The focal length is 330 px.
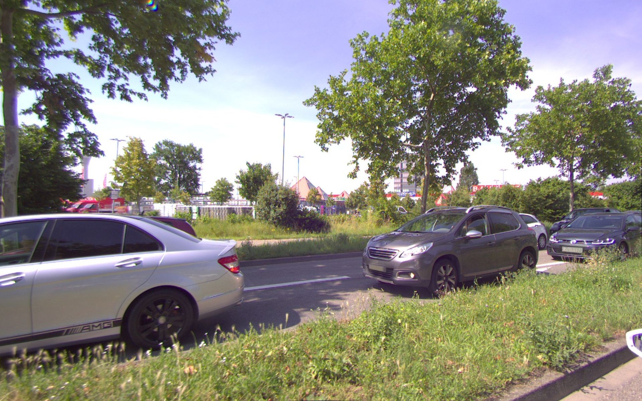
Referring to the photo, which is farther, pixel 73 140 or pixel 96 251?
pixel 73 140

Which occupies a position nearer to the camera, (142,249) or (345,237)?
(142,249)

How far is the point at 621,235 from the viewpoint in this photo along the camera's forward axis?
9.34m

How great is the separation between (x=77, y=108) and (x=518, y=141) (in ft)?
83.8

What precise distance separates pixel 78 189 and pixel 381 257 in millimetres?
17204

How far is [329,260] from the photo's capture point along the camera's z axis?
378 inches

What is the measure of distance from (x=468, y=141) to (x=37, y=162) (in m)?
20.4

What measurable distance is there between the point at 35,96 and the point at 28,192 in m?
5.44

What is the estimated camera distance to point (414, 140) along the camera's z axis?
16.2m

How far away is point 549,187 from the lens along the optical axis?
34.9 metres

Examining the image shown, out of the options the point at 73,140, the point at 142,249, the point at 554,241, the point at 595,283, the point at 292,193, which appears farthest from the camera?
the point at 292,193

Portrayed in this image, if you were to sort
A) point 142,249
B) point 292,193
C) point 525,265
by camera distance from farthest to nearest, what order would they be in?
point 292,193, point 525,265, point 142,249

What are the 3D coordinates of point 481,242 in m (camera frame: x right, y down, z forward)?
(3.03, 0.72, 6.32)

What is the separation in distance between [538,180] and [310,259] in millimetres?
36574

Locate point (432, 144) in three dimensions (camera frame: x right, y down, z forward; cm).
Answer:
(618, -320, 1858)

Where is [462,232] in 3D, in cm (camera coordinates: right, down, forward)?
(255, 52, 603)

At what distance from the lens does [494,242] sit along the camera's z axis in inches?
253

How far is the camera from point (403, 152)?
1877 centimetres

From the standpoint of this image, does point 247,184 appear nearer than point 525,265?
No

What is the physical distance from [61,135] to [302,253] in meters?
9.73

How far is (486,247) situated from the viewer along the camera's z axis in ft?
20.5

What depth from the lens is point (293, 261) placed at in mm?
9891

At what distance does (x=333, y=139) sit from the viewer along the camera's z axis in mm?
14069
